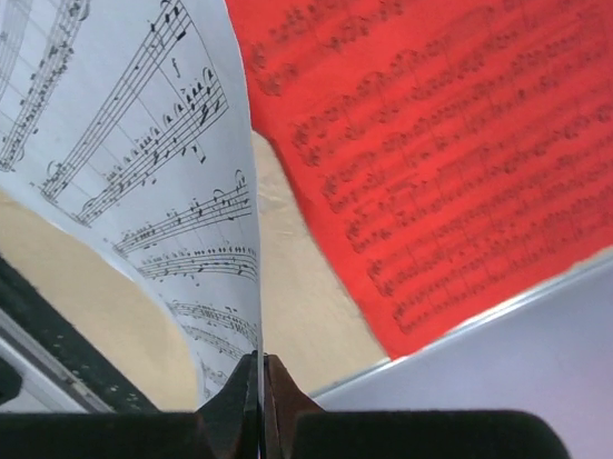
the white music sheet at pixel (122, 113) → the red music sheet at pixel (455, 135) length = 19.2 cm.
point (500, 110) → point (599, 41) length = 6.1 cm.
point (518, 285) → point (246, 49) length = 26.1 cm.
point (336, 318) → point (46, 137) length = 22.3 cm.
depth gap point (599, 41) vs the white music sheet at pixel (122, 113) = 10.4 cm.
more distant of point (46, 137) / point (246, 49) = Point (246, 49).
